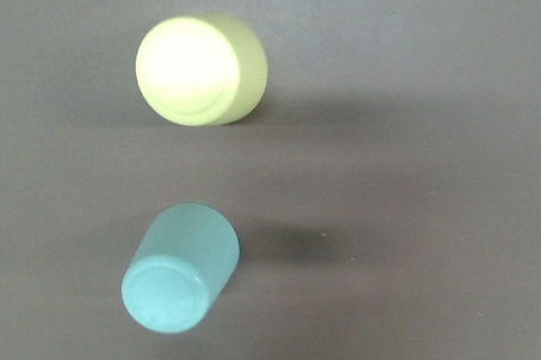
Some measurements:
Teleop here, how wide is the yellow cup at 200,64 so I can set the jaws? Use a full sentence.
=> The estimated width of the yellow cup at 200,64 is 5.6 centimetres.
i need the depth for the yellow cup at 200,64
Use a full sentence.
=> Seen from the camera, the yellow cup at 200,64 lies at a depth of 24.2 centimetres.
